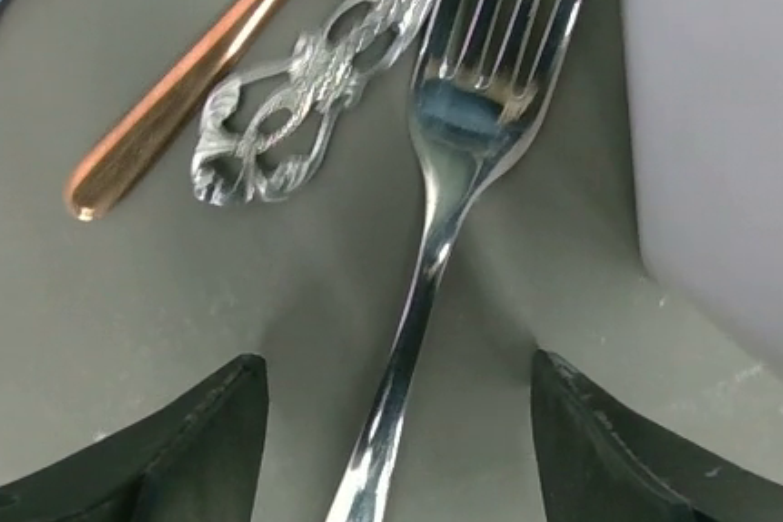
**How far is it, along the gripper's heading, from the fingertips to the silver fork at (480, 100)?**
0.035 m.

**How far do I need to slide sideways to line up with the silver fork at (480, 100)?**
0.016 m to the right.

